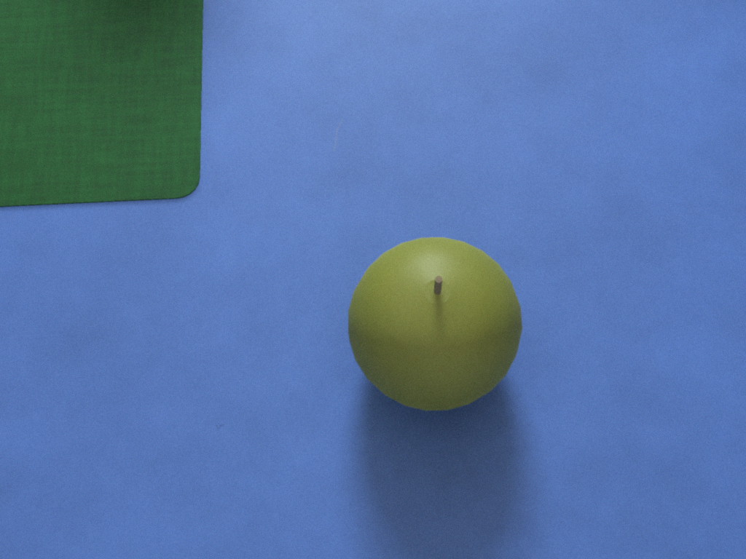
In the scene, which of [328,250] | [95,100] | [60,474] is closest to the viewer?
[60,474]

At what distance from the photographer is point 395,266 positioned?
0.40 metres

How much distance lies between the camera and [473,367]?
0.39m

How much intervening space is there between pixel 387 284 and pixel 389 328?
0.02m

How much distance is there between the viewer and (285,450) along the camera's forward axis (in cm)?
43.0

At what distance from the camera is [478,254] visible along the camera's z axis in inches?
16.06

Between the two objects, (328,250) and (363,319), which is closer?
(363,319)

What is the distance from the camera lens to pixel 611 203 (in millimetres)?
471

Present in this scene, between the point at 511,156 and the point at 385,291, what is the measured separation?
0.11 metres

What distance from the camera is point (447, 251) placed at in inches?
15.86

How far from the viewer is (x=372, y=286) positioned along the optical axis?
1.319ft

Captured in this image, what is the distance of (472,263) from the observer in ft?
1.31

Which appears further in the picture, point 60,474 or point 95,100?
point 95,100

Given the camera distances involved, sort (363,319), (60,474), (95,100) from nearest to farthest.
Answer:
(363,319)
(60,474)
(95,100)

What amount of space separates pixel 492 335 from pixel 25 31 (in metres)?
0.26

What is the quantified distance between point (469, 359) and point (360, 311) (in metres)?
0.04

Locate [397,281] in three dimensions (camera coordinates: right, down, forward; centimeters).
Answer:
(0.8, 0.1, 39.6)

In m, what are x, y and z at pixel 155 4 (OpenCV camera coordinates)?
(-0.097, -0.123, 0.514)

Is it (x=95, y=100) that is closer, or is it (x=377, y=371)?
(x=377, y=371)

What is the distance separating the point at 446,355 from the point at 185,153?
16.0cm

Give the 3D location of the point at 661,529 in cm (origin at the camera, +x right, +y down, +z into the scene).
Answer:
(10.4, 9.1, 41.6)

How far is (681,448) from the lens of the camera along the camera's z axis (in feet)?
1.40

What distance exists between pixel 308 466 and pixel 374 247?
3.69 inches
